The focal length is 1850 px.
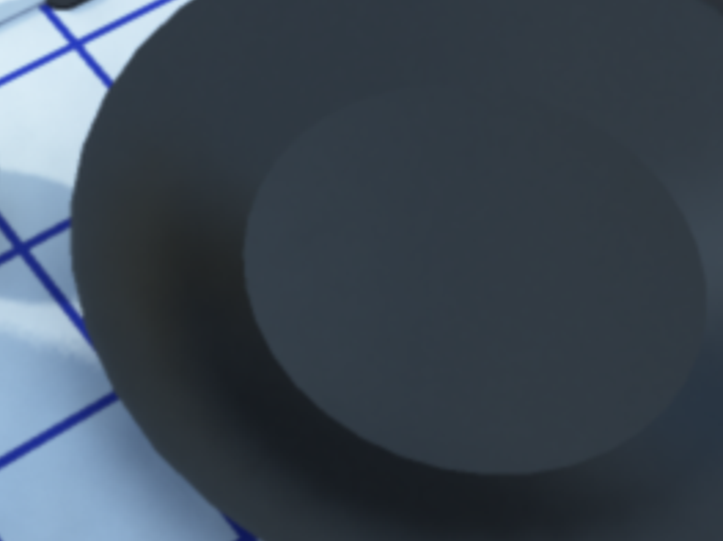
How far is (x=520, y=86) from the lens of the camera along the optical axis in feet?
1.881

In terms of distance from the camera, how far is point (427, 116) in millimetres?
563

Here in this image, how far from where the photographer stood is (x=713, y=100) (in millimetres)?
568

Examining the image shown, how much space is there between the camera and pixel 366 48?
56.9 cm

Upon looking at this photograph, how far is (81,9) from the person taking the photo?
0.575 meters
